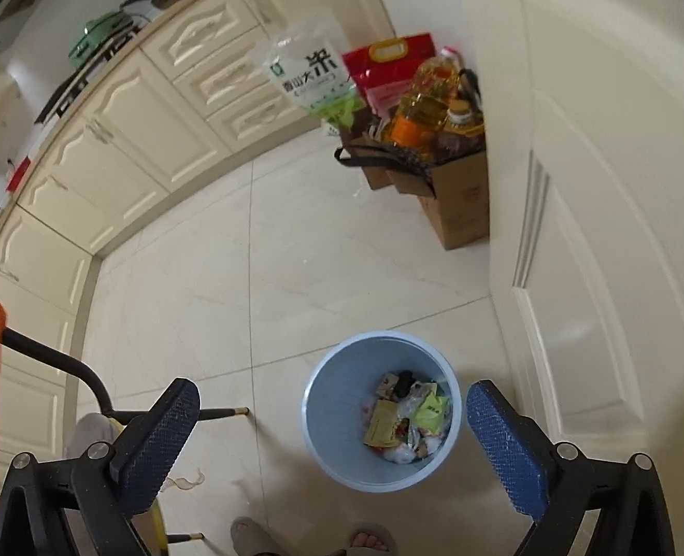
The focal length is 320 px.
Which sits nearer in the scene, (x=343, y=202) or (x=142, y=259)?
(x=343, y=202)

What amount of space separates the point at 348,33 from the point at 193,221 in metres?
1.04

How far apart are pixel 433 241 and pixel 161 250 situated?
1.23 meters

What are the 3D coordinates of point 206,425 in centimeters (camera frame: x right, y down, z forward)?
(-41.2, 44.7, 83.9)

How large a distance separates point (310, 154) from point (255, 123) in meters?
0.27

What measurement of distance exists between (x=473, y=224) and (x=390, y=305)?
29.5cm

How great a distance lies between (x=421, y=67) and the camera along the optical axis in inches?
23.09

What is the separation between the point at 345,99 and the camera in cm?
105.4

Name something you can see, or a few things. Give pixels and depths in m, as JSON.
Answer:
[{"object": "yellow packet", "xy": [384, 419], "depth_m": 0.599}, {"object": "bin", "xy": [380, 335], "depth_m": 0.499}, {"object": "green packet", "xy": [429, 407], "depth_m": 0.576}]

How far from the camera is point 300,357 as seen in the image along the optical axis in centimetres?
83.6

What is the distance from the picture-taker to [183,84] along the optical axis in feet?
3.16

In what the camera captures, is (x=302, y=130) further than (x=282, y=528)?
Yes

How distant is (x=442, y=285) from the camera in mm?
783

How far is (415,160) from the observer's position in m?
0.62

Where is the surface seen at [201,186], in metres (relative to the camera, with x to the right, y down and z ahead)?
(-0.685, -0.456, 1.422)

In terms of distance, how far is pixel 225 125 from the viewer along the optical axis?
46.33 inches

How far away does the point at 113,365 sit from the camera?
1.15 meters
